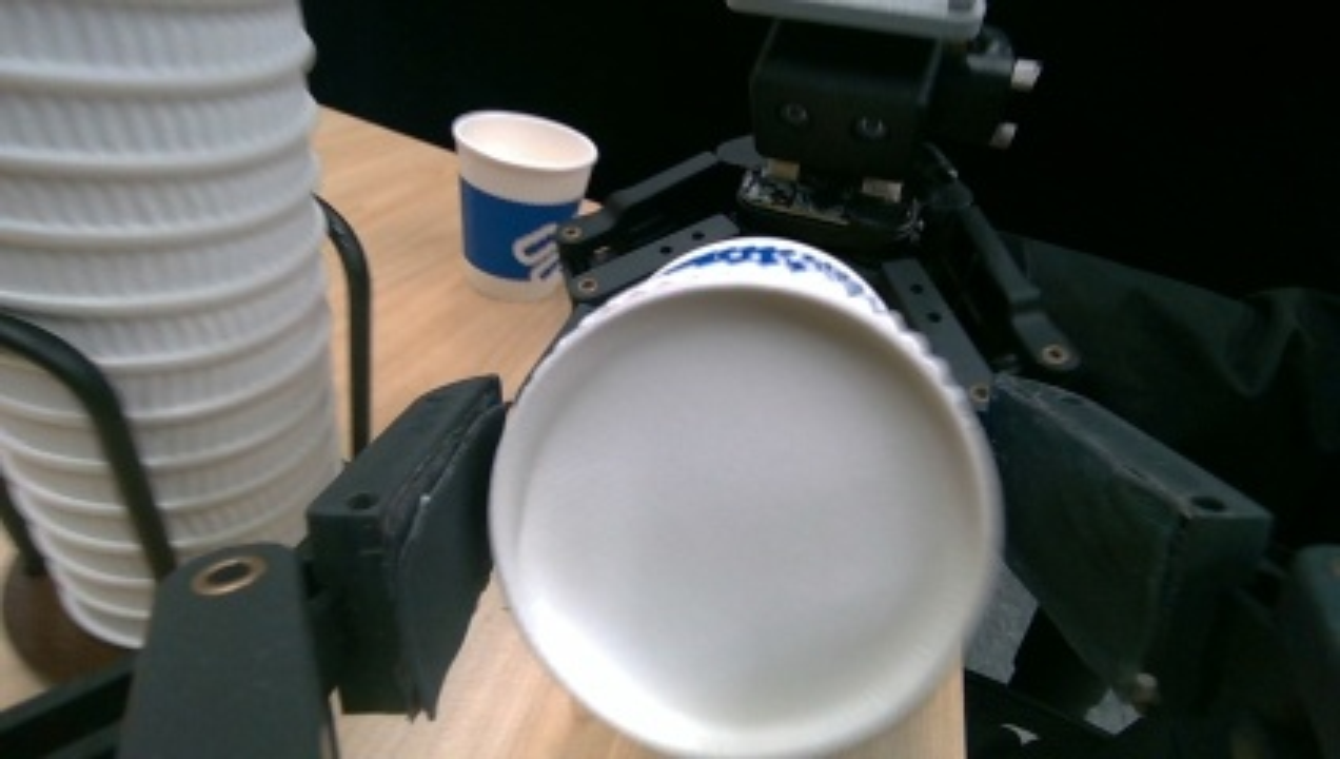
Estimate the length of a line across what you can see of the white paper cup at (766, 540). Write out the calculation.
Actual span ≈ 5.8 cm
Edge pixels: (585, 324), (909, 712)
Span in the image = √((909 - 585)² + (712 - 324)²) = 505 px
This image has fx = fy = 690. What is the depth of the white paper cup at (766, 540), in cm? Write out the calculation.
Depth = focal length × actual span / span in the image = 690 × 5.8 / 505 = 7.9 cm
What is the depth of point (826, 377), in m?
0.08
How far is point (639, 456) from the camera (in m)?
0.08
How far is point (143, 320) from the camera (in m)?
0.14
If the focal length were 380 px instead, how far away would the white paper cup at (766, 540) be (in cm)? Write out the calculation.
Depth = focal length × actual span / span in the image = 380 × 5.8 / 505 = 4.4 cm
